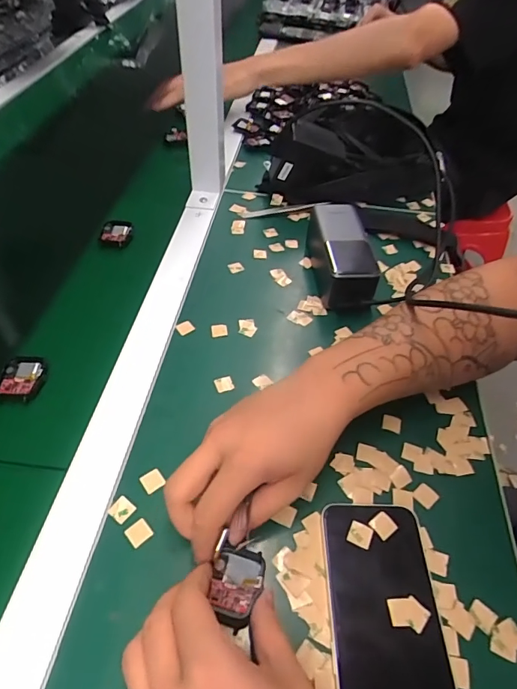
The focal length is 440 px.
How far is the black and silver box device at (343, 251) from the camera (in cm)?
49.8
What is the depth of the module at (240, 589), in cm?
29.1
